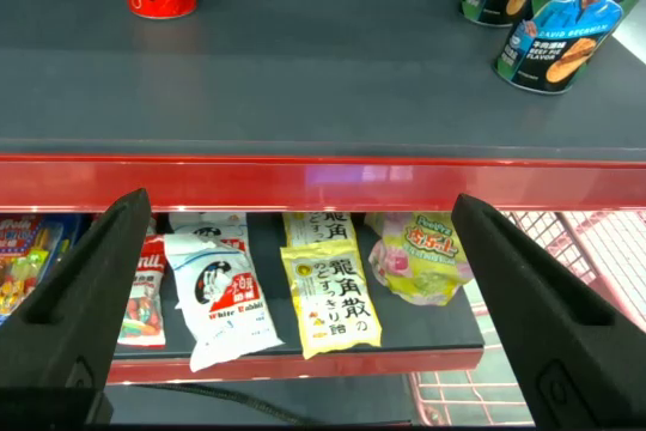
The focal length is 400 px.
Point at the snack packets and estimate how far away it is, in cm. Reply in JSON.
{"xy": [334, 298], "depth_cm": 61.5}
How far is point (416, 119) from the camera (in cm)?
27.5
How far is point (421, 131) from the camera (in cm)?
26.6
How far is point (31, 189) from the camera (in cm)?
25.4
